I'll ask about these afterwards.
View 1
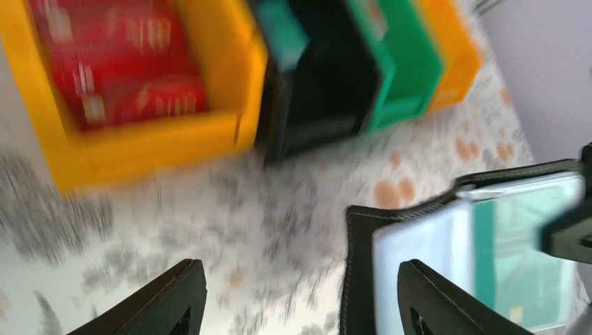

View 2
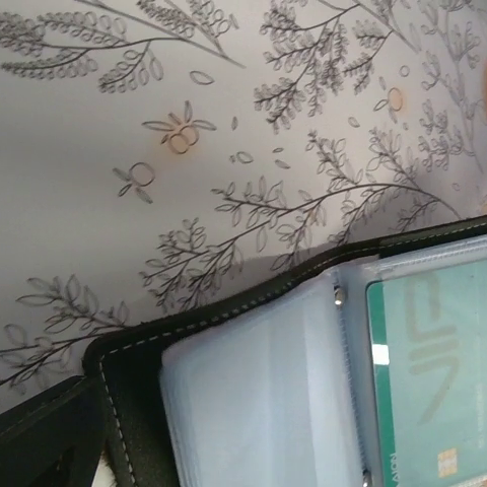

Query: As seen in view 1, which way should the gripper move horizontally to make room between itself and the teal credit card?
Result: Left
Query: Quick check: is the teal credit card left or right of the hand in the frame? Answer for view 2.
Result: Right
